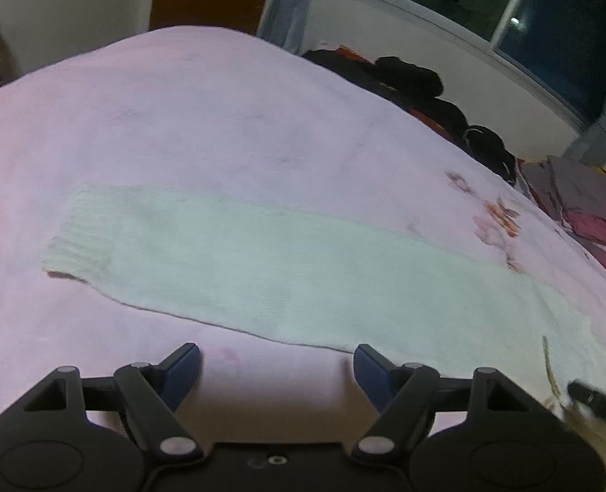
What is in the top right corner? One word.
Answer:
Window
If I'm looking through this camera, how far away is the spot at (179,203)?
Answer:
0.204 meters
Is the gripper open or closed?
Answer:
The gripper is open.
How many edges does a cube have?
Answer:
A cube has 12 edges.
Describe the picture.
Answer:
A pale green knitted sleeve lies across a pink bedspread in front of an open black gripper, with dark items piled beyond the bed near a window.
